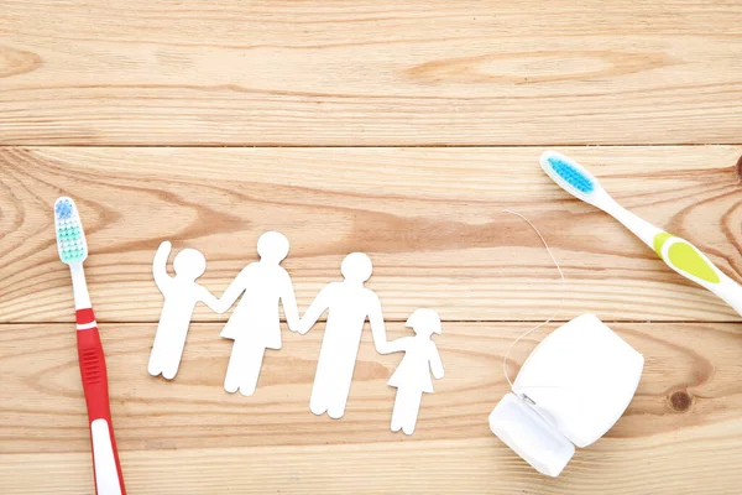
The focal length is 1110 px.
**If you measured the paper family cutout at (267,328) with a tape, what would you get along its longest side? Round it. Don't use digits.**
Five inches.

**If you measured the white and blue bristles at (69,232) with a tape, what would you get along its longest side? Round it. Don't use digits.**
One inch.

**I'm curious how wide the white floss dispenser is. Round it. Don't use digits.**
Two inches.

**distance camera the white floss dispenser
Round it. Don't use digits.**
Eighteen inches.

